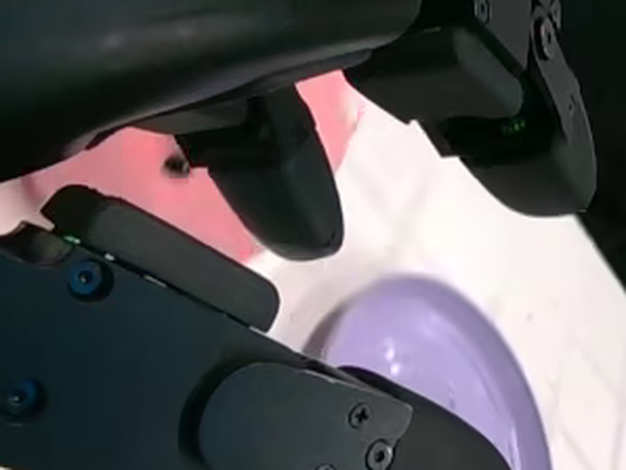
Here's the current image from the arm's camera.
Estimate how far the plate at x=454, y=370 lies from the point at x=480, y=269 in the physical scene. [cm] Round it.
approx. 10 cm

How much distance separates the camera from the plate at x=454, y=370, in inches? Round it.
approx. 19 in

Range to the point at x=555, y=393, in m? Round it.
approx. 0.58 m

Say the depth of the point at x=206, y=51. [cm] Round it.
approx. 8 cm

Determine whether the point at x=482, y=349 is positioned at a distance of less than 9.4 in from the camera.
nope

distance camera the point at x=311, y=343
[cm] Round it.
approx. 42 cm

